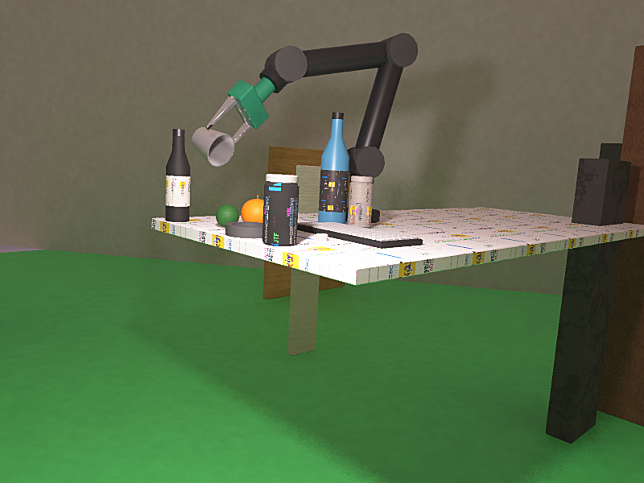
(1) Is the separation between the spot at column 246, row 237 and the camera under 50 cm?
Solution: No
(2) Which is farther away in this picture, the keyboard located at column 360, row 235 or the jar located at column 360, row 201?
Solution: The jar
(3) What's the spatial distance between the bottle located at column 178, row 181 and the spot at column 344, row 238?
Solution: Approx. 46 cm
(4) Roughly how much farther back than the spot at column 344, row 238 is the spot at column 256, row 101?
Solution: Approx. 25 cm
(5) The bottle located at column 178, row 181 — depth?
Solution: Approx. 133 cm
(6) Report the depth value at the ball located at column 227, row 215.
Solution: Approx. 126 cm
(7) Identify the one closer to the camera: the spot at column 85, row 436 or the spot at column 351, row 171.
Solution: The spot at column 351, row 171
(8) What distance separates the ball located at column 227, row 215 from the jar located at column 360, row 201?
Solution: Approx. 36 cm
